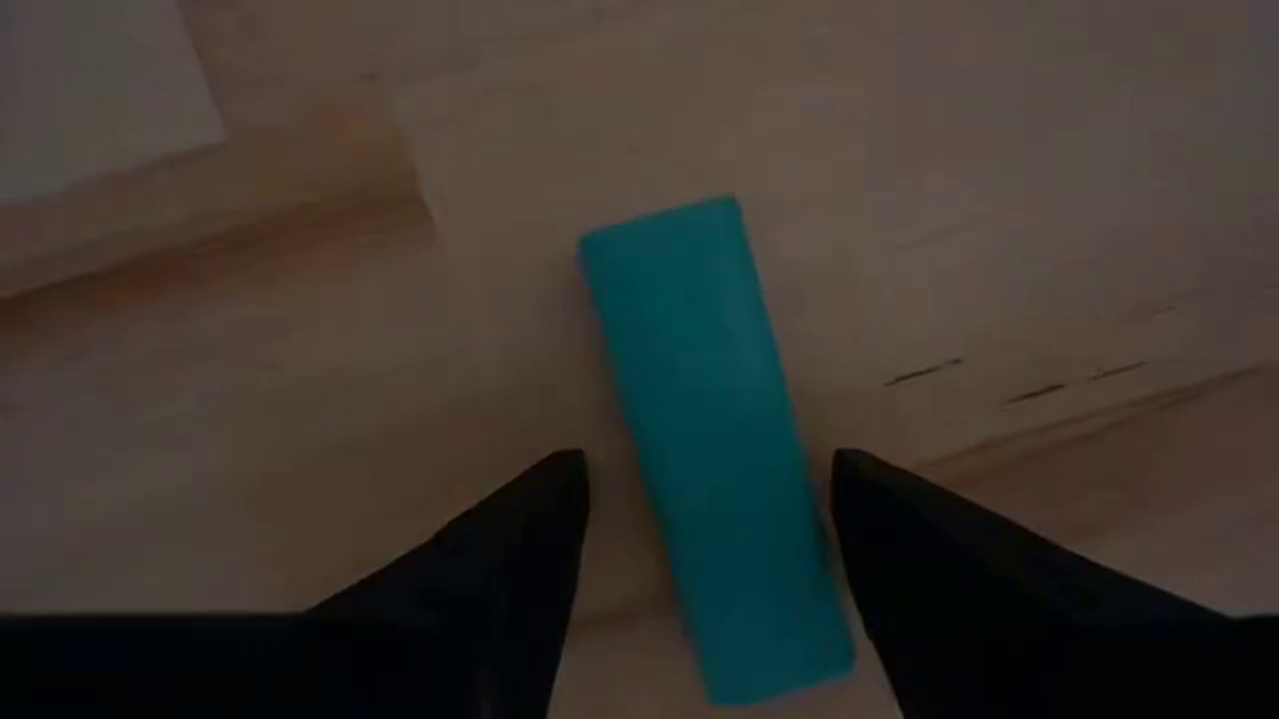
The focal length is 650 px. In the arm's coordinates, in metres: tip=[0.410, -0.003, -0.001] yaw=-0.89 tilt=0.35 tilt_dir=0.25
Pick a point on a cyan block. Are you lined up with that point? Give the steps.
Cyan block: at (712, 440)
Where the gripper would land: (703, 478)
Error right in the image ≈ -0.003 m
Error up in the image ≈ 0.009 m
Image right, in the arm's axes = (cos(yaw), sin(yaw)) = (cos(-0.89), sin(-0.89)) = (0.629, -0.777)
Image up, in the arm's axes = (-sin(yaw), cos(yaw)) = (0.777, 0.629)
Move = error right * image right + error up * image up = -0.003 * (0.629, -0.777) + 0.009 * (0.777, 0.629) = (0.005, 0.008) m
New position = tip + move = (0.410, -0.003) + (0.005, 0.008) = (0.415, 0.005) m
Distance to move = sqrt(0.005^2 + 0.008^2) = 0.009 m
Lined up (within 0.02 m)? 0.009 < 0.02, so yes
